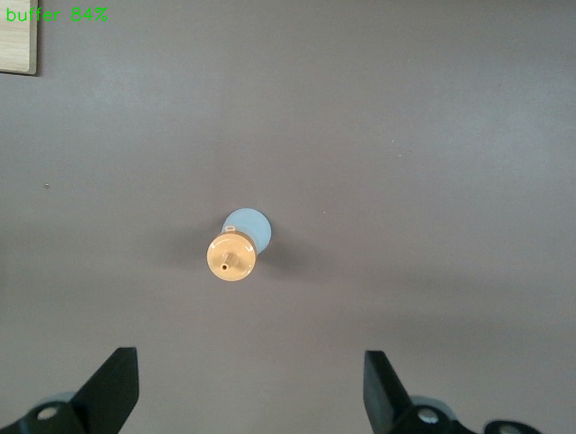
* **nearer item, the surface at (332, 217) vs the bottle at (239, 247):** The bottle at (239, 247)
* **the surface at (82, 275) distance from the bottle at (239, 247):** 32.1 cm
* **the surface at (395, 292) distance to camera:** 58.3 cm
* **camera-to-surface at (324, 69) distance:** 53.8 cm
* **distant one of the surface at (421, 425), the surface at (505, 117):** The surface at (505, 117)
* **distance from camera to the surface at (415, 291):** 58.2 cm
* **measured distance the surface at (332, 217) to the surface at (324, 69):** 20.8 cm
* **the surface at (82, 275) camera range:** 58.5 cm
